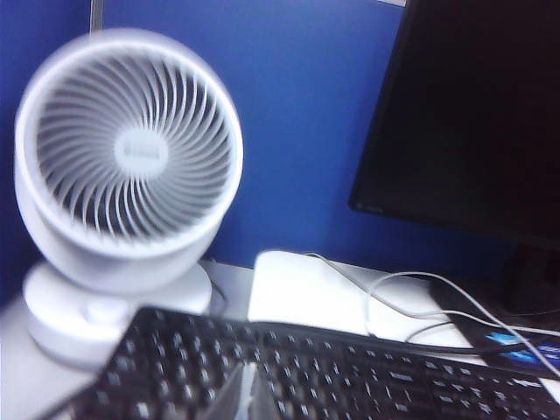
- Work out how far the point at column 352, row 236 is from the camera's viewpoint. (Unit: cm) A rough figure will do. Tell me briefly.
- 63 cm, roughly.
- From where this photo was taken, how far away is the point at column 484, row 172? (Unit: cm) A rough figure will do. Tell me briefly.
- It's 46 cm away.
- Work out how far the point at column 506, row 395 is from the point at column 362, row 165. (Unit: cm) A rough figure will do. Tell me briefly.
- Estimated: 28 cm.
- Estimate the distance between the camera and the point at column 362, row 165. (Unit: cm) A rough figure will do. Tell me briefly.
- Looks like 47 cm.
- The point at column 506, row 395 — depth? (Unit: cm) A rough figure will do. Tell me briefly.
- Roughly 39 cm.
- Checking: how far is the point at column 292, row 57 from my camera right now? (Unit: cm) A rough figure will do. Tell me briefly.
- Somewhere near 54 cm.
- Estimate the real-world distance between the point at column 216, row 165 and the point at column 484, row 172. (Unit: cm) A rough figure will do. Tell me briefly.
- approx 30 cm
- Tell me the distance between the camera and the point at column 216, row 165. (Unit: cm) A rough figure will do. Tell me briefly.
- The depth is 40 cm.
